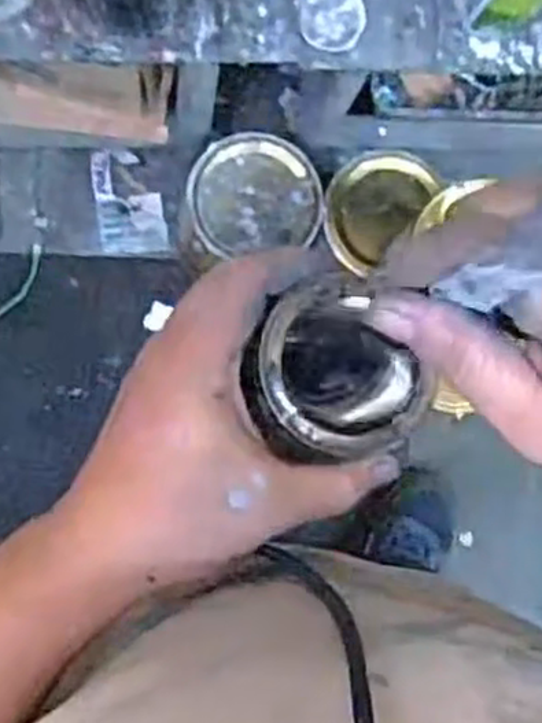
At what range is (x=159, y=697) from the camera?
0.310 m

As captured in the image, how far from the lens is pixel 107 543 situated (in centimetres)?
36.4

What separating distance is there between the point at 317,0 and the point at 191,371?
0.521m

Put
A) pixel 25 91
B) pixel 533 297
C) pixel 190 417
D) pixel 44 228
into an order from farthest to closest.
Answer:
pixel 44 228 → pixel 25 91 → pixel 190 417 → pixel 533 297

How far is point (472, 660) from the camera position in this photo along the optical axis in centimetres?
31.6

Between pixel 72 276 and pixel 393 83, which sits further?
pixel 72 276

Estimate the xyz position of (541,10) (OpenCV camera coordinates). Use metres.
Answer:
(0.232, -0.301, 0.806)

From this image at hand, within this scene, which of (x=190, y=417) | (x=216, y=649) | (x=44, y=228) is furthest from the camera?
(x=44, y=228)

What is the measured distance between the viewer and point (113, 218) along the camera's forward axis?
130.9 cm

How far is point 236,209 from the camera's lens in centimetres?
112.4

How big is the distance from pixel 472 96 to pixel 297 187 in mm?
257

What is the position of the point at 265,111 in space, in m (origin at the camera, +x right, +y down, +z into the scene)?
(-0.008, -0.353, 1.336)

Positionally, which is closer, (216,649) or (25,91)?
(216,649)

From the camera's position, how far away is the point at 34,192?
1.278 m

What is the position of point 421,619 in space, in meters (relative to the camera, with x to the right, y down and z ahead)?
(0.053, 0.090, 0.339)

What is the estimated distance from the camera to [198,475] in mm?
363

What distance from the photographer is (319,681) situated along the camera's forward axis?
0.293m

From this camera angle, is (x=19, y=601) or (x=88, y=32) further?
(x=88, y=32)

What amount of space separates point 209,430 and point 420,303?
0.114 metres

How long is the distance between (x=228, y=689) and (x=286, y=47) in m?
0.603

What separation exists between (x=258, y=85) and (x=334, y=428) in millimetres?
1026

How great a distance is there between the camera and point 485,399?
0.280m

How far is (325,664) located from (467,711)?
4.4 centimetres
